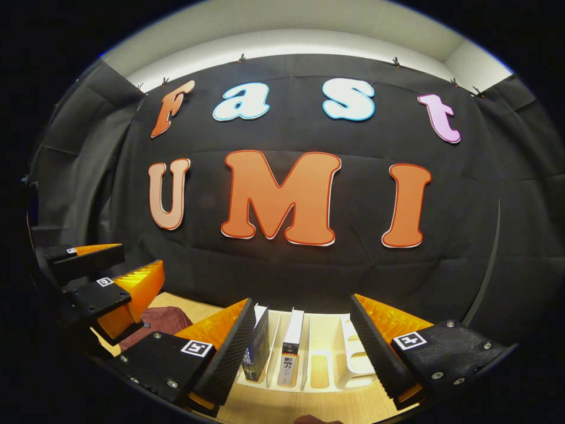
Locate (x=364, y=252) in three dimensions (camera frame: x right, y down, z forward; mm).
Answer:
(255, 146, 549)

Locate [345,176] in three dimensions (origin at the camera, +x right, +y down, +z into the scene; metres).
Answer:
(0.186, -0.119, 0.536)

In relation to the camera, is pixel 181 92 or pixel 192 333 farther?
pixel 181 92

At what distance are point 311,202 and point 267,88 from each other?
52.6cm

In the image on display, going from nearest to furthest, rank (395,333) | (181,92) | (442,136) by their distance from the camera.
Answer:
1. (395,333)
2. (442,136)
3. (181,92)

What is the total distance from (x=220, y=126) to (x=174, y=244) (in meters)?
0.538

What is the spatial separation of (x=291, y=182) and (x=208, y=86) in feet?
2.110

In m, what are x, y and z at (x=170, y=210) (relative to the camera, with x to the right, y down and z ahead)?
(-0.437, -0.009, 0.653)

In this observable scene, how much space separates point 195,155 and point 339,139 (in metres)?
0.495

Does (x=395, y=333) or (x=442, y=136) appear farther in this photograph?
(x=442, y=136)

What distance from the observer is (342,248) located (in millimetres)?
555

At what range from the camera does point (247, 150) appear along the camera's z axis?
57.4cm

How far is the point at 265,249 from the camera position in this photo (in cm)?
59.2

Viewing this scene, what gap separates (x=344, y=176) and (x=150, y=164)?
2.583ft

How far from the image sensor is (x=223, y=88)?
614 mm

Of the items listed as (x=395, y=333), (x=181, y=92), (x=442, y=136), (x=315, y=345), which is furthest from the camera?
(x=181, y=92)

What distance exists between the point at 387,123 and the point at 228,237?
702 millimetres

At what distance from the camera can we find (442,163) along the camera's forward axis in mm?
494

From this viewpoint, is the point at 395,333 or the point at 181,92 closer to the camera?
the point at 395,333

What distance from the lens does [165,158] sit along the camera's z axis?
64.4 cm

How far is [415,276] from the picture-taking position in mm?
545

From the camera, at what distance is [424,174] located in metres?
0.504

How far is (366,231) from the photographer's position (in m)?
0.540
